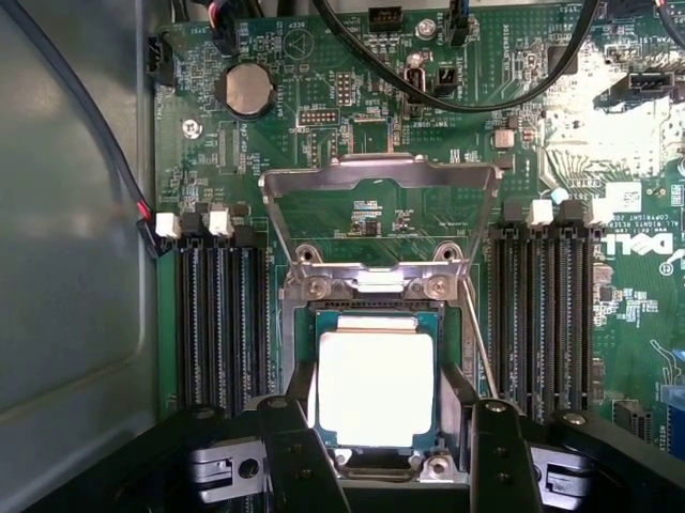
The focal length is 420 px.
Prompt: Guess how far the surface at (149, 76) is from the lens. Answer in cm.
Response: I'd estimate 16.8 centimetres.

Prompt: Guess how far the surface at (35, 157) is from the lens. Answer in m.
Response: The depth is 0.116 metres.

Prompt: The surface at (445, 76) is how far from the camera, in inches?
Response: Roughly 6.2 inches.

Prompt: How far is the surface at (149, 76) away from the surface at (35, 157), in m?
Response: My estimate is 0.070 metres.

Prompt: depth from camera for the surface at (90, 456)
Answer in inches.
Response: I'd estimate 5.5 inches.

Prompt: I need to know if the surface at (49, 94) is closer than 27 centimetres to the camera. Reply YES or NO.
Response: YES

